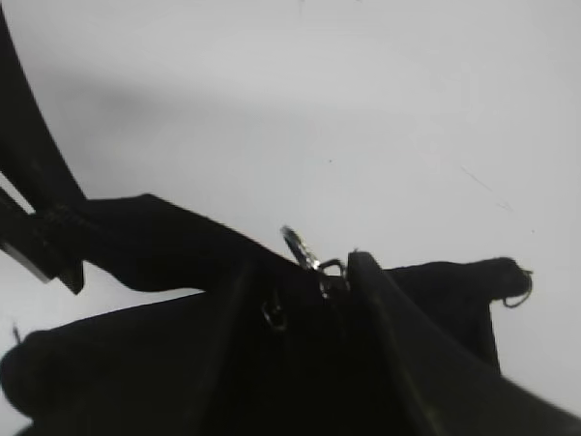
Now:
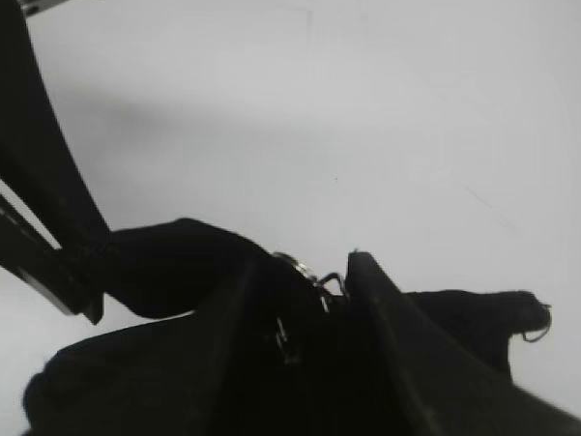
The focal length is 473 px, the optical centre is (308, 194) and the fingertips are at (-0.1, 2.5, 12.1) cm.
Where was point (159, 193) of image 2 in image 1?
[146, 173]
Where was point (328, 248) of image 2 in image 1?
[321, 227]
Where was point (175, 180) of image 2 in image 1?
[163, 160]
